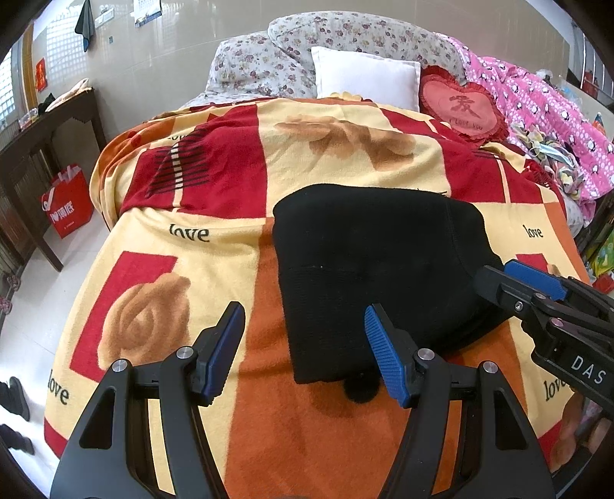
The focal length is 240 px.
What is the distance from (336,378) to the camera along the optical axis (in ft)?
0.388

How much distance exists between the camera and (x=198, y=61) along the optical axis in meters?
0.848

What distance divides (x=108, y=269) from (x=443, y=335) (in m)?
0.331

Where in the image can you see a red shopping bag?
(69, 200)

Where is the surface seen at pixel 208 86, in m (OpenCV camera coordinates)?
(-0.385, -0.666, 0.730)

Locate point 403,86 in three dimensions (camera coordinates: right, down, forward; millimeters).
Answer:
(340, -566, 616)

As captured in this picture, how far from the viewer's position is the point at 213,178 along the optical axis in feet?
0.953

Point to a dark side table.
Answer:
(50, 127)

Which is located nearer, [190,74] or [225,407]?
[225,407]

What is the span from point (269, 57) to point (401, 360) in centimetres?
96.3

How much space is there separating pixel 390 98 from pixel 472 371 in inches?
31.67

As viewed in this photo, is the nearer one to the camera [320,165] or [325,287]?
[325,287]

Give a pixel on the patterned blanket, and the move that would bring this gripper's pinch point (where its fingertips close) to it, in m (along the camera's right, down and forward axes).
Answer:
[184, 269], offset (-0.117, -0.017, 0.080)

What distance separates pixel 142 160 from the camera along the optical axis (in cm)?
28.4

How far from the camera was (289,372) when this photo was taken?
0.505 feet

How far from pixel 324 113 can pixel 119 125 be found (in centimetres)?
152.1

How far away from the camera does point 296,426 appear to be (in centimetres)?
12.8

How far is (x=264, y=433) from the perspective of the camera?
0.123 meters

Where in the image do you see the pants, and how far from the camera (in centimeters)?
(380,265), 16.1 centimeters

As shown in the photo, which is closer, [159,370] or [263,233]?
[159,370]

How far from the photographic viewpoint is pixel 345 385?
14.6 cm
